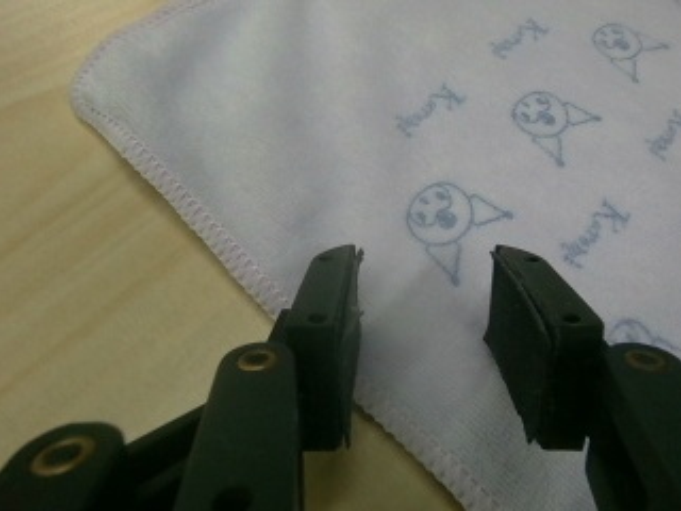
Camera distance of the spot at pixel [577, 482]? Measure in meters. 0.086
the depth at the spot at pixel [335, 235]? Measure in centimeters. 11.0
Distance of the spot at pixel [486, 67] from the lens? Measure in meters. 0.158
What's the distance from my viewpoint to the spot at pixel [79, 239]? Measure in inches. 5.0
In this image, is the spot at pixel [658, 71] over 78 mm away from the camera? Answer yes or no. Yes
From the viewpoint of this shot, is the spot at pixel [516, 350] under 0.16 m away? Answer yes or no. Yes
